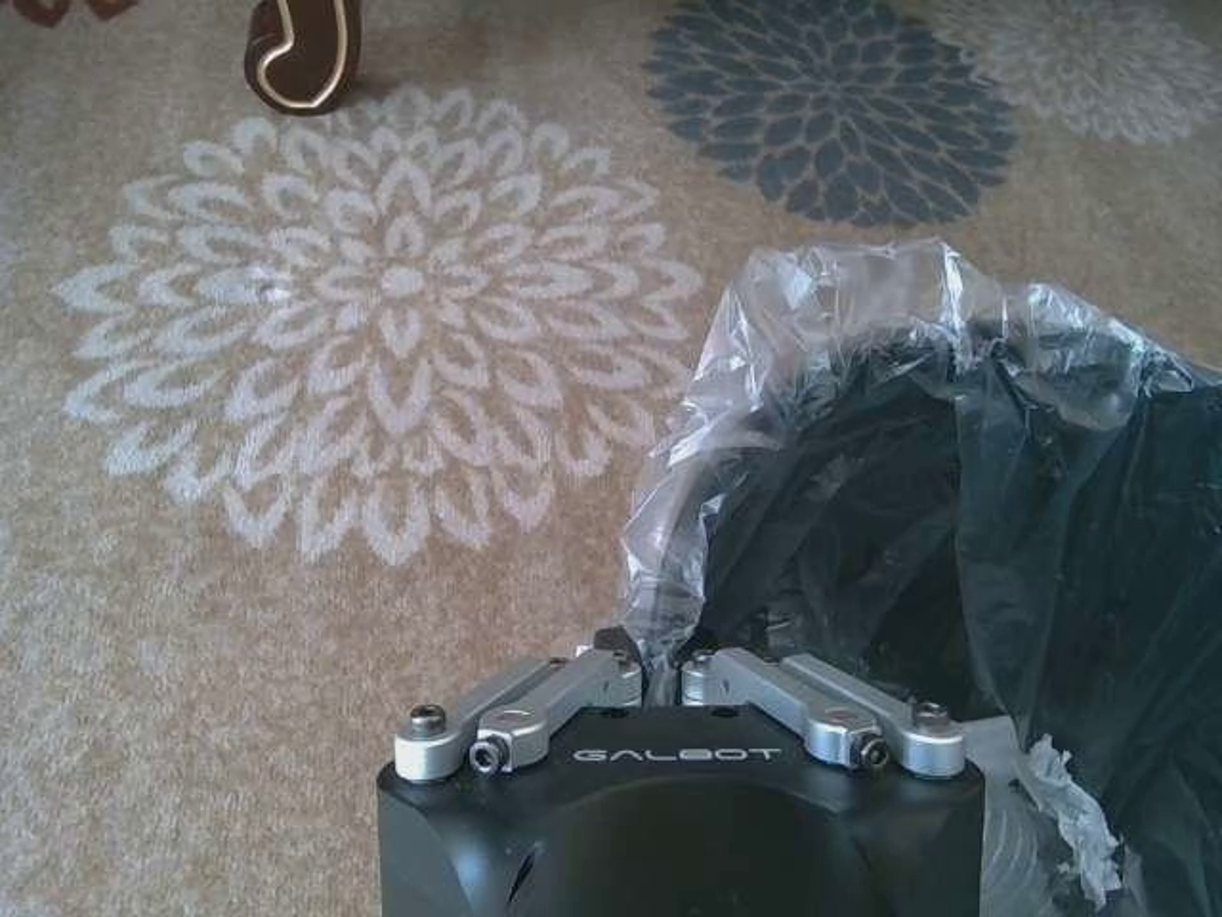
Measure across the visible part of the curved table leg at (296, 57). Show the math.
Actual size ~ 8.6 cm
Edges: (245, 57), (358, 57)
Size in pixels = 358 - 245 = 113 px
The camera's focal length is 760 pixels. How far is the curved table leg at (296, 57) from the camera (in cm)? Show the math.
Distance from the camera = focal length * actual size / size in pixels = 760 * 8.6 / 113 = 57.8 cm
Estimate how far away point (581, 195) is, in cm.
62.1
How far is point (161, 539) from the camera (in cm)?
44.2
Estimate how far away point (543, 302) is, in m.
0.56
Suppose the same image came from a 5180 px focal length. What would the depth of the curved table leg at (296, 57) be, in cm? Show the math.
Distance from the camera = focal length * actual size / size in pixels = 5180 * 8.6 / 113 = 394.2 cm
